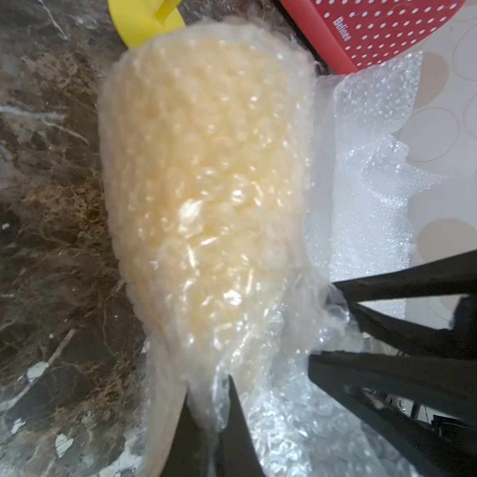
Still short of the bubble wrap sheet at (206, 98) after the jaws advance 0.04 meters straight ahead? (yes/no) No
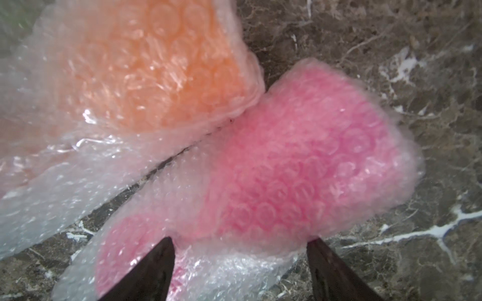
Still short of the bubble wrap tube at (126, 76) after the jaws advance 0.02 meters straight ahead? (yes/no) No
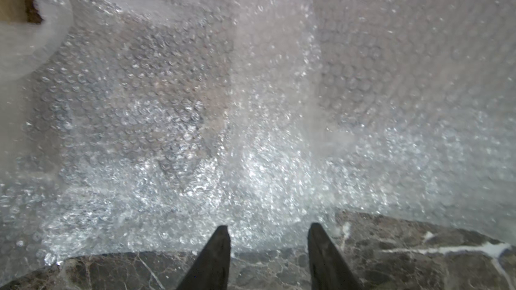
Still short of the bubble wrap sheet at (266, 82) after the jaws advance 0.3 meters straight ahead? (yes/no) No
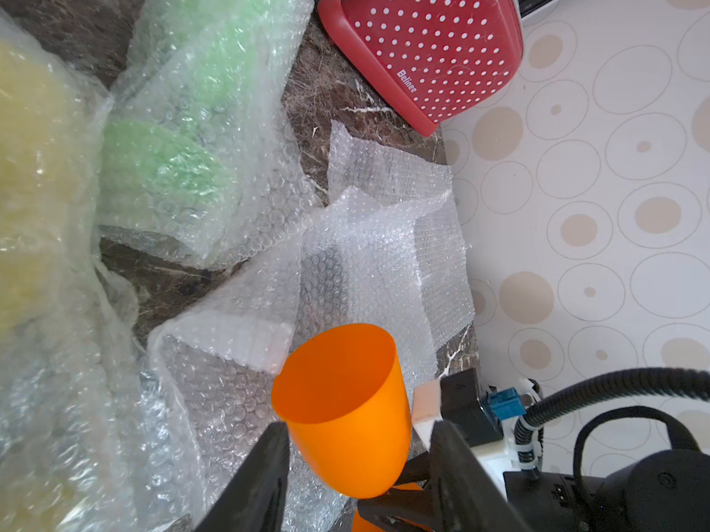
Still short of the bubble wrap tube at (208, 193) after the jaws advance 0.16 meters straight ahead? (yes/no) No
